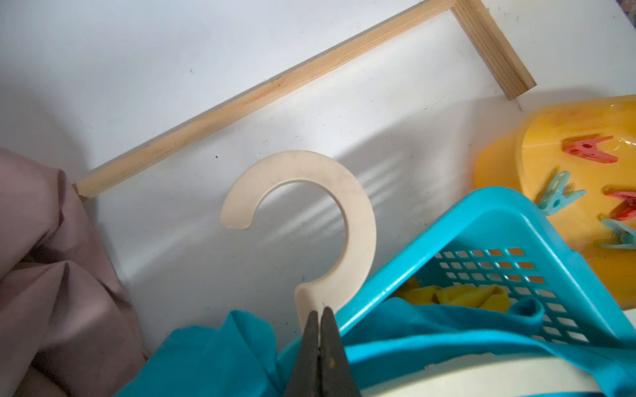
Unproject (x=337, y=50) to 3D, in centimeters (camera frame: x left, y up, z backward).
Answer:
(-2.3, 14.8, -24.6)

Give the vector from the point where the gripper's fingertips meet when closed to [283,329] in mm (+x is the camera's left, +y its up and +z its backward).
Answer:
(31, -68, -114)

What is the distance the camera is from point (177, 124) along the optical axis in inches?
8.94

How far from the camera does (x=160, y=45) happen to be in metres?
0.236

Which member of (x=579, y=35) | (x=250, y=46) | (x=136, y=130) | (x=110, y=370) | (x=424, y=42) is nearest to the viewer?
(x=110, y=370)

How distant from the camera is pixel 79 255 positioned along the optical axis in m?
0.187

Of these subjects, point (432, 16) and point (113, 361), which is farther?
point (432, 16)

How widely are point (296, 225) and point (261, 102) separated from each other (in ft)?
0.409

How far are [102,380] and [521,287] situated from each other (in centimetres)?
32.8

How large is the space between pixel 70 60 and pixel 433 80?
15.25 inches

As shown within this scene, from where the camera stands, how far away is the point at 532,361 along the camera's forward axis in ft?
0.374

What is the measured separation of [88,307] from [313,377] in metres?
0.219

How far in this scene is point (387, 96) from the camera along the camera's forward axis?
0.826 ft

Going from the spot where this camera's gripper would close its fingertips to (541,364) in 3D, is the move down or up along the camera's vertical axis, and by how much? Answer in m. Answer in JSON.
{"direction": "down", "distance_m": 0.031}

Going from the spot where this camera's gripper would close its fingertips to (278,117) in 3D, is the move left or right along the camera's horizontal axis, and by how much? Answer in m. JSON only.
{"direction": "left", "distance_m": 0.041}

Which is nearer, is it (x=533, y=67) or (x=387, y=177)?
(x=387, y=177)

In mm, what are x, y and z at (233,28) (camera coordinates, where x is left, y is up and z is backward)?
(92, 171, -246)

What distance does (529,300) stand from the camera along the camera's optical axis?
146 millimetres

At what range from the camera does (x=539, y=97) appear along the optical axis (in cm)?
27.2

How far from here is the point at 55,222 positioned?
181 mm

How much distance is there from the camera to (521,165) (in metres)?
0.185

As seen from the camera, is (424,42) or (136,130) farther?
(424,42)

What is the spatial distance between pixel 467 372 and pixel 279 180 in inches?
5.10

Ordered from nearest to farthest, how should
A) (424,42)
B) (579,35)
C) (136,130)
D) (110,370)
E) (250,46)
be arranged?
(110,370) < (136,130) < (250,46) < (424,42) < (579,35)

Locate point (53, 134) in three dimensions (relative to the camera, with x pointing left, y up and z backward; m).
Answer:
(0.254, 0.054, -0.215)

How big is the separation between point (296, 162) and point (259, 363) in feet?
0.312

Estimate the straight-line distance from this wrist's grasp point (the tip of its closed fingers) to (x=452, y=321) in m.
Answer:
0.097
